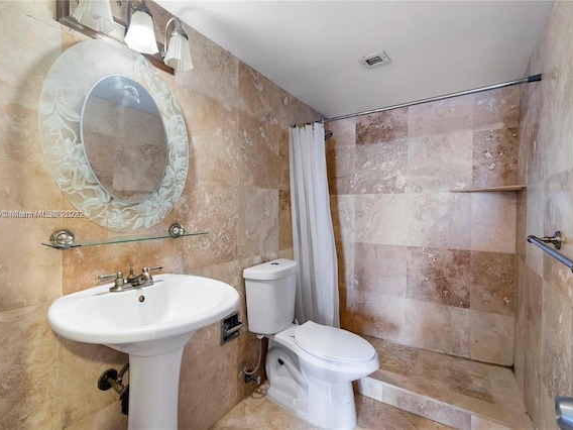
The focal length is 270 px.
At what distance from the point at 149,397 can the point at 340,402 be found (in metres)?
1.09

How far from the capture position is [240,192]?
5.53 feet

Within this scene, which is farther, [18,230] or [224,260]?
[224,260]

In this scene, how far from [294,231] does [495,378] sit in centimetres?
169

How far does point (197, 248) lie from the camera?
1.41 meters

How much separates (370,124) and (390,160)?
0.38m

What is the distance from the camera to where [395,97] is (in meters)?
2.23

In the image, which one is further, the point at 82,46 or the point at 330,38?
the point at 330,38

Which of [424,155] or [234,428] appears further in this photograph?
[424,155]

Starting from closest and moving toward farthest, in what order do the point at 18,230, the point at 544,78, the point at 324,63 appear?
the point at 18,230 < the point at 544,78 < the point at 324,63

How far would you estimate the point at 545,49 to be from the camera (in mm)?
1357

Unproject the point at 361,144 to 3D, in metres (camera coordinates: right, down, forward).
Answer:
(0.67, -0.63, 2.48)

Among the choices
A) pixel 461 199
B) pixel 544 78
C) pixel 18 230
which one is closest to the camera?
pixel 18 230

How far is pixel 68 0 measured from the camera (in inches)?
36.3

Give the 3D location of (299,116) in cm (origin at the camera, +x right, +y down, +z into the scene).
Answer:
(10, -83, 229)

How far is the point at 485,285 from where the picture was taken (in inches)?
81.2

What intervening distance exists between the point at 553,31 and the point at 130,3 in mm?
1796

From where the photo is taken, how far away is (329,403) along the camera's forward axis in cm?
156

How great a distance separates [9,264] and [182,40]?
105cm

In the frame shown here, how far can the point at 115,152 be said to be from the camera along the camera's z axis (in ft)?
3.55

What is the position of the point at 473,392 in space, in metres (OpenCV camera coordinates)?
(1.16, 1.10, 1.73)

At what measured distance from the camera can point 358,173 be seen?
2.49 meters

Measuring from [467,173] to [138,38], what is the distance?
224 centimetres
